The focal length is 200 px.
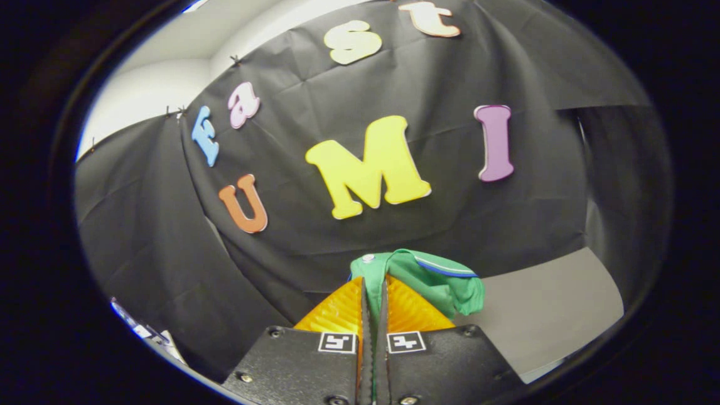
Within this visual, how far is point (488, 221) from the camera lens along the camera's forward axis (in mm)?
606

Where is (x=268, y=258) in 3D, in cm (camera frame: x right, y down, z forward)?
(-47.0, 32.5, 91.8)

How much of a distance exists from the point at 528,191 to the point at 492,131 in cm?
28.2

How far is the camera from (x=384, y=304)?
0.100 meters

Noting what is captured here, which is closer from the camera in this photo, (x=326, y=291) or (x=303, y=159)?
(x=303, y=159)

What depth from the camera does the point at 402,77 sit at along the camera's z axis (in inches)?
19.29

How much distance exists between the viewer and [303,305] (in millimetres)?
1050

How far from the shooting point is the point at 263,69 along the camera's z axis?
1.894 ft

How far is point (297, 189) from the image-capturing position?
28.61 inches

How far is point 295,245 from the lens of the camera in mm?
838

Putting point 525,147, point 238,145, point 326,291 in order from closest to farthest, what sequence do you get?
point 525,147 < point 238,145 < point 326,291

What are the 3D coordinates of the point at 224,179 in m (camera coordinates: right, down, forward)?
(-0.690, -0.122, 0.847)

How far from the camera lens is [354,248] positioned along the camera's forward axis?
761 millimetres

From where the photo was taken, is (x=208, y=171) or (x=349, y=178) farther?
(x=208, y=171)

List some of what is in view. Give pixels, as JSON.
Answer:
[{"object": "green garment", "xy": [431, 276]}]

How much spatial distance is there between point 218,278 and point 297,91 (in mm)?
1138

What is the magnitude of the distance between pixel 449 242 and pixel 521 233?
0.991 feet

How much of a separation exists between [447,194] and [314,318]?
611 mm
